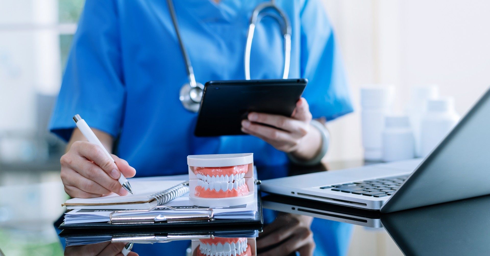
1. In this picture, how far from the camera is the laptop keyboard?
0.803 m
2. In this picture, how far from the camera is the clipboard metal clip at 160,216?
0.670 m
3. In this picture, how far from the camera is the clipboard at 172,222?
0.667 m
4. In this picture, how far from the camera is the spiral notebook?
0.704 m
5. In this picture, how far from the camera is the black tablet?
0.926 m
6. How much length does the clipboard metal clip at 160,216 have?
0.115 m
